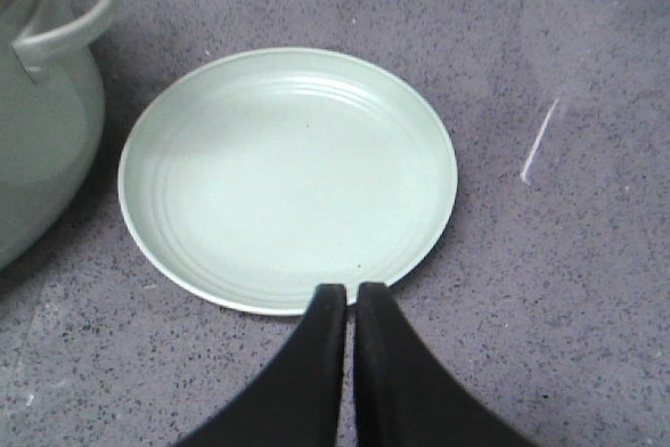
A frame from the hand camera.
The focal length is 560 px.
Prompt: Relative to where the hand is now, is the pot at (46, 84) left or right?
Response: Left.

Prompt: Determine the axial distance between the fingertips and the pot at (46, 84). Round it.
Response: 17 cm.

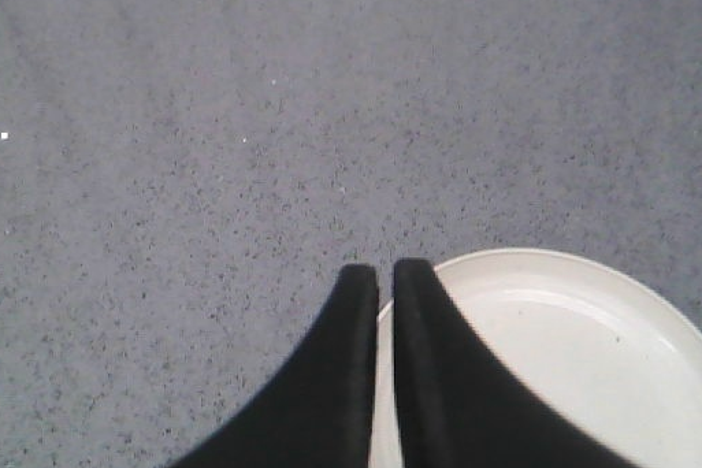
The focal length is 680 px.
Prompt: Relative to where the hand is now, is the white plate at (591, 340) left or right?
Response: Right.

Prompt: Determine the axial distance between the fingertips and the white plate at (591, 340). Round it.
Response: 21 cm.

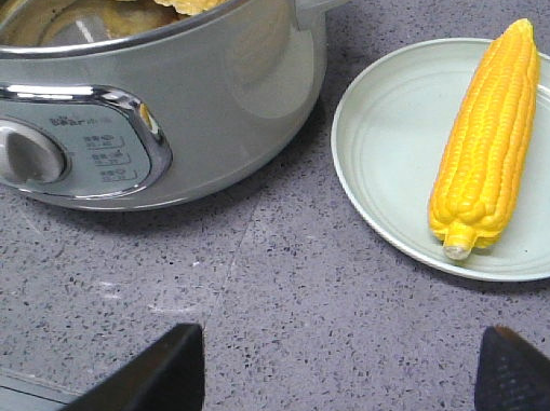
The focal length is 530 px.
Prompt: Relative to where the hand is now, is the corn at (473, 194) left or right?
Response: Right.

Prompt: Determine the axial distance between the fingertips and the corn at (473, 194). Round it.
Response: 18 cm.

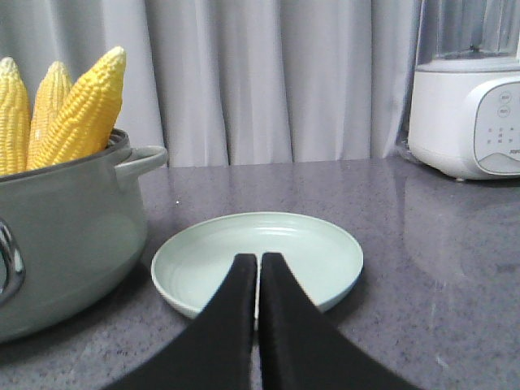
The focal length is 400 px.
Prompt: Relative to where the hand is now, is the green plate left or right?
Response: Right.

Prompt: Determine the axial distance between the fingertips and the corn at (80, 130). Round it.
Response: 23 cm.

